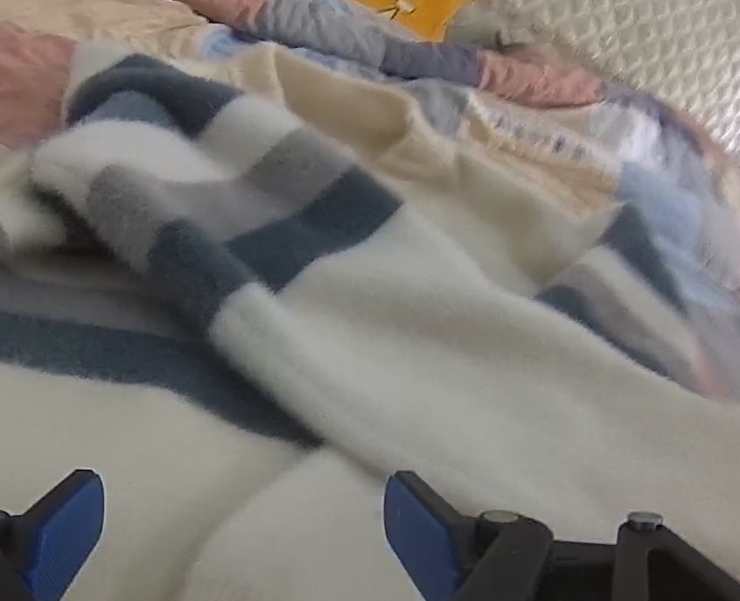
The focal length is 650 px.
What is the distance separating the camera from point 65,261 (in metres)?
0.263

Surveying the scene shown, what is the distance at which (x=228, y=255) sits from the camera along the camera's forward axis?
0.890ft

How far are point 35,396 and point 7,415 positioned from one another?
0.013 meters

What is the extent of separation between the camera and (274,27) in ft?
2.396

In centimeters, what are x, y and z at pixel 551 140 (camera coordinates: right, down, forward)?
(25.4, -21.8, 86.9)

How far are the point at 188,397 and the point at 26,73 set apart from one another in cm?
32.6

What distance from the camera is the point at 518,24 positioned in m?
1.248

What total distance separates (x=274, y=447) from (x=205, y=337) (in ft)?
0.181

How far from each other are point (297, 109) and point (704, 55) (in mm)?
1254

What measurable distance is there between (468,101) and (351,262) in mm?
586

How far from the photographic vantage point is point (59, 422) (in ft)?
0.662

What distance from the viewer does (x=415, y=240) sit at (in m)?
0.344

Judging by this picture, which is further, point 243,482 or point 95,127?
point 95,127

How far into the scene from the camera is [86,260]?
10.61 inches

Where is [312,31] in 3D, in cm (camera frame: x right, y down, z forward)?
(-6.0, -32.7, 75.6)

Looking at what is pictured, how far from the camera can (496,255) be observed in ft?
1.703

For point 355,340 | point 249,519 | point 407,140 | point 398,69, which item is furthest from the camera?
point 398,69

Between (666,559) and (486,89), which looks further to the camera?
(486,89)

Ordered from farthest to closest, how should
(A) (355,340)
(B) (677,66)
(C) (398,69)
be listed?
1. (B) (677,66)
2. (C) (398,69)
3. (A) (355,340)

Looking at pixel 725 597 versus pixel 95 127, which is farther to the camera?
pixel 95 127

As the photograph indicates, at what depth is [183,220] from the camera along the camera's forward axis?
0.269 metres

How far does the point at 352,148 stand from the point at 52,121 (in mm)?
256

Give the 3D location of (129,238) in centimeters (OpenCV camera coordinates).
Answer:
(-9.9, -2.7, 26.1)
